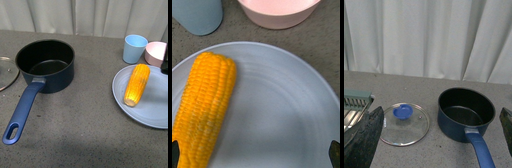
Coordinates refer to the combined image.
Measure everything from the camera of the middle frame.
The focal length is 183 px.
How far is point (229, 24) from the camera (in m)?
0.239
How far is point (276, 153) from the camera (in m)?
0.194
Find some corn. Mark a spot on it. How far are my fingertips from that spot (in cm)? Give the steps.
Where the fingertips would meet: pixel (250, 145), depth ≈ 10.0 cm
Corn: pixel (204, 120), depth ≈ 17.3 cm
Ahead = object depth - fingertip depth = 17.3 - 10.0 = 7.3 cm
Right of the fingertips ≈ -3.8 cm
Down from the fingertips ≈ -0.7 cm
Distance = √(ahead² + right² + down²) = √(7.3² + (-3.8)² + (-0.7)²) = 8.3 cm
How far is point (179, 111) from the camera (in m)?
0.179
